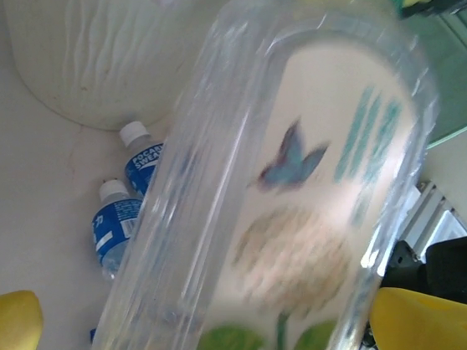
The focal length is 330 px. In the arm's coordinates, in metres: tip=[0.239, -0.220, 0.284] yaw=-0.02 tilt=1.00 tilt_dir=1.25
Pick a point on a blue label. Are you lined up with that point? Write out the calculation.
Blue label: pixel (114, 222)
Where the gripper would land if lowered straight down: (85, 342)
Gap right in the picture ≈ 0.003 m
Gap up in the picture ≈ 0.100 m
Picture right, in the arm's axes = (cos(yaw), sin(yaw)) = (cos(-0.02), sin(-0.02)) = (1.000, -0.020)
Picture up, in the arm's axes = (-sin(yaw), cos(yaw)) = (0.020, 1.000)
Move = gap right · picture right + gap up · picture up = 0.003 · (1.000, -0.020) + 0.100 · (0.020, 1.000) = (0.005, 0.100) m
Goal = tip + move = (0.239, -0.220) + (0.005, 0.100) = (0.244, -0.120) m
Distance to move = √(0.005² + 0.100²) = 0.100 m
Lined up (within 0.02 m)? 0.100 ≥ 0.02, so no
